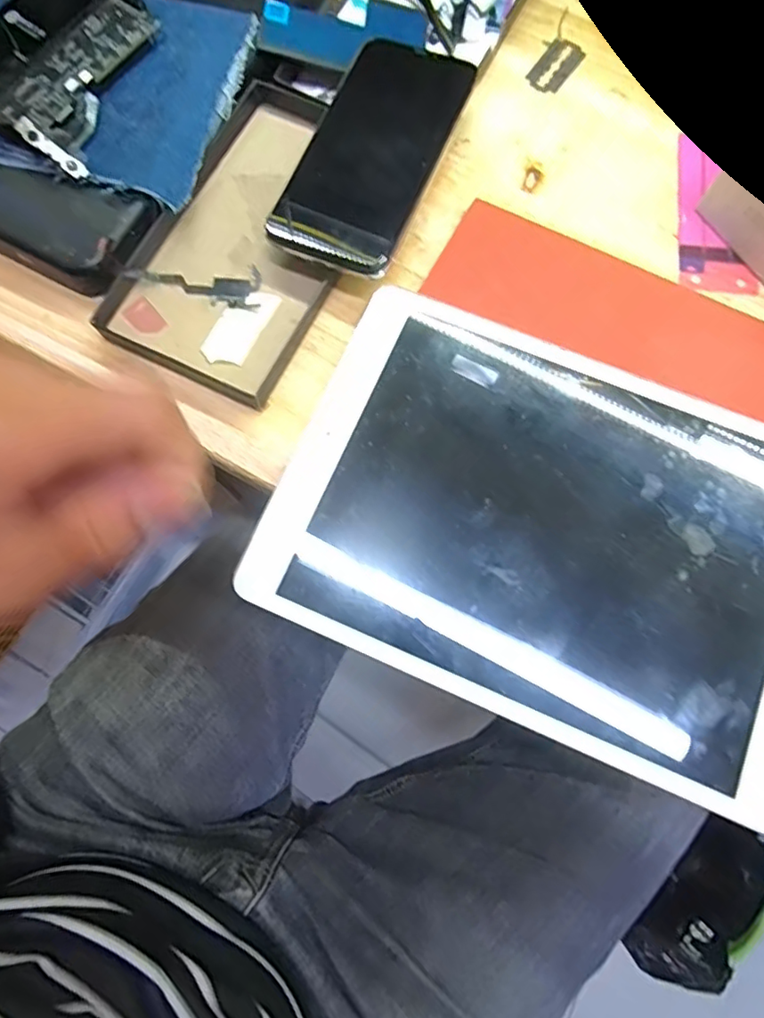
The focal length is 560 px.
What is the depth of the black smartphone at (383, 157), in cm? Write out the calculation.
Edges: (425, 50), (323, 264)
True size across the line of sight ≈ 12.2 cm
Size in the image = √((425 - 323)² + (264 - 50)²) = 237 px
Depth = focal length × true size / size in the image = 560 × 12.2 / 237 = 28.8 cm
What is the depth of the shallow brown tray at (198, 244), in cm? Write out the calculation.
Edges: (320, 103), (164, 368)
True size across the line of sight ≈ 16.4 cm
Size in the image = √((320 - 164)² + (368 - 103)²) = 308 px
Depth = focal length × true size / size in the image = 560 × 16.4 / 308 = 29.8 cm
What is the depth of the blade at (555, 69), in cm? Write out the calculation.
Edges: (572, 42), (537, 91)
True size across the line of sight ≈ 3.6 cm
Size in the image = √((572 - 537)² + (91 - 42)²) = 60 px
Depth = focal length × true size / size in the image = 560 × 3.6 / 60 = 33.6 cm
